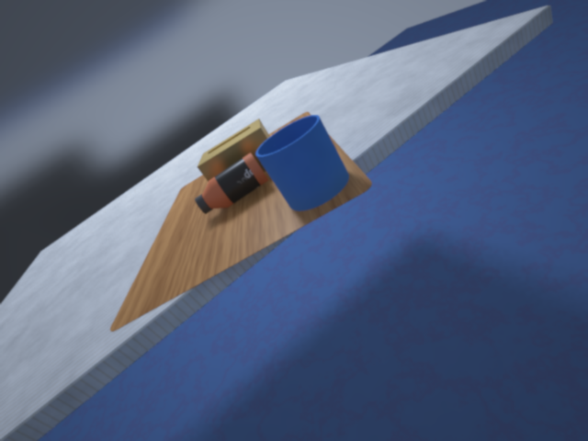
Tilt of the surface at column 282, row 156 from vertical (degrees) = 0
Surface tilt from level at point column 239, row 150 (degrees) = 90
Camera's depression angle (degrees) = 27
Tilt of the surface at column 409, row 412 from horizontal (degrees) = 0
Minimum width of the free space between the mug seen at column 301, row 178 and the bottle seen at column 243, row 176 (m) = 0.04
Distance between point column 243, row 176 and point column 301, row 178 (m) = 0.16
